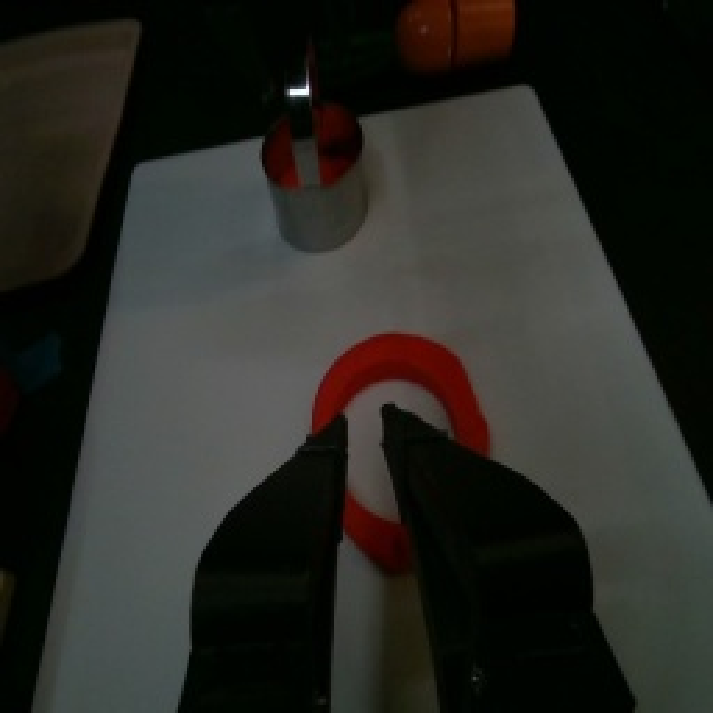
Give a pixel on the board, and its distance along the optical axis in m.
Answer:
[196, 335], 0.223 m

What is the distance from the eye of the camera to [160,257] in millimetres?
249

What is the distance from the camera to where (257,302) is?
228mm

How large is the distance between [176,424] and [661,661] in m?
0.203

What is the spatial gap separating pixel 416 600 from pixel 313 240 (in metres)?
0.142

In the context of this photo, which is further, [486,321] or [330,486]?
[486,321]

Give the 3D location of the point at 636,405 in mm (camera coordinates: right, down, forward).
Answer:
(119, 14, 185)

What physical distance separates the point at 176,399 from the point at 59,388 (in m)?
0.064

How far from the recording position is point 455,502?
0.084 meters

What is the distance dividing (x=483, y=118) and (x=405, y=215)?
0.263 feet

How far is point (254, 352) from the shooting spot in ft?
0.705

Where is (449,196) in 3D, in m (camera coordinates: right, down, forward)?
(0.051, -0.071, 0.247)

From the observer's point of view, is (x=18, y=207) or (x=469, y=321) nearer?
(x=469, y=321)

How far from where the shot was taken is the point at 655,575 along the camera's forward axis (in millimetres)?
157

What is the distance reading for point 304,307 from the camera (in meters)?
0.224

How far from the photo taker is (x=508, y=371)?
197mm

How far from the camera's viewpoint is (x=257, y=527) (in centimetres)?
8.1

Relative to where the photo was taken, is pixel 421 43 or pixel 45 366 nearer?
pixel 45 366
